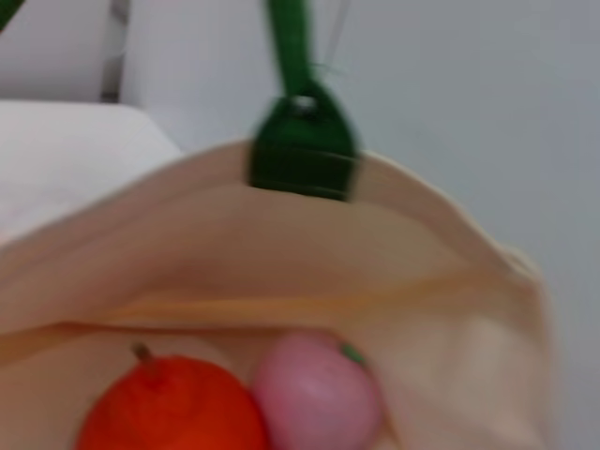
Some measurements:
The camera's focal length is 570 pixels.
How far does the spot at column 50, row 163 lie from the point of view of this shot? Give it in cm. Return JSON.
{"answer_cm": 53.5}
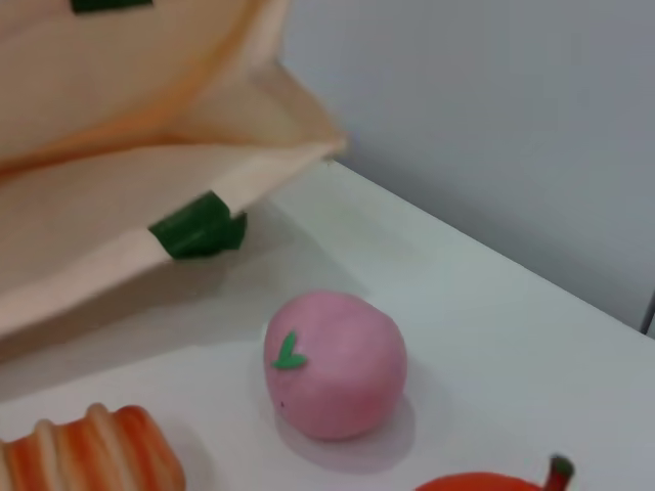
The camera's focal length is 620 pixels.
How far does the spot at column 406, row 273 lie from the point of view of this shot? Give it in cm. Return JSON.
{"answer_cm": 40.2}
